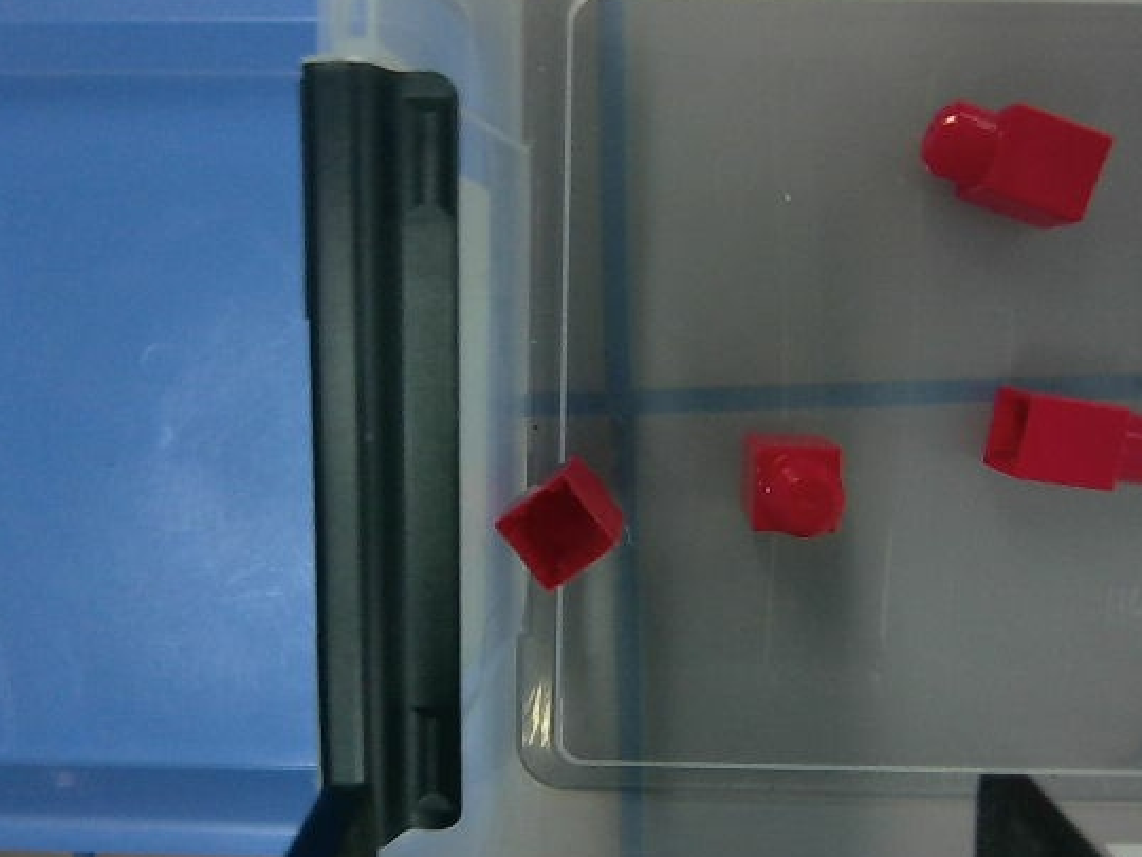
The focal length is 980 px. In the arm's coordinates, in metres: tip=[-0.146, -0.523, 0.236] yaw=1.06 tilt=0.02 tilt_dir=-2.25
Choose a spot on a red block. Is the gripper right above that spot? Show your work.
Red block: at (1026, 163)
Going straight down, the gripper lands at: (640, 526)
Offset right in the image ≈ 0.133 m
Offset up in the image ≈ 0.132 m
Image right, in the arm's axes = (cos(yaw), sin(yaw)) = (cos(1.06), sin(1.06)) = (0.489, 0.872)
Image up, in the arm's axes = (-sin(yaw), cos(yaw)) = (-0.872, 0.489)
Move = offset right · image right + offset up · image up = 0.133 · (0.489, 0.872) + 0.132 · (-0.872, 0.489) = (-0.050, 0.181) m
Goal = tip + move = (-0.146, -0.523) + (-0.050, 0.181) = (-0.196, -0.342) m
Distance to move = √((-0.050)² + 0.181²) = 0.188 m
Lined up (within 0.02 m)? 0.188 ≥ 0.02, so no
